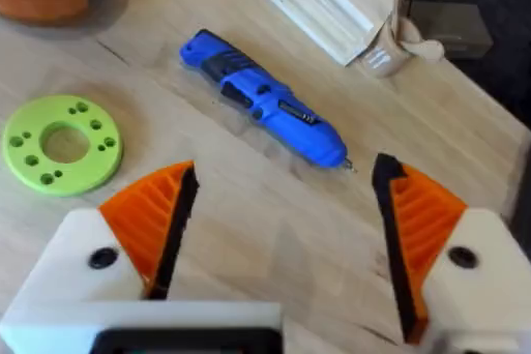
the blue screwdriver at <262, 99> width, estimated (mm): 51
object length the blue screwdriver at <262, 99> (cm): 24
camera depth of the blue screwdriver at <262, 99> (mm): 396
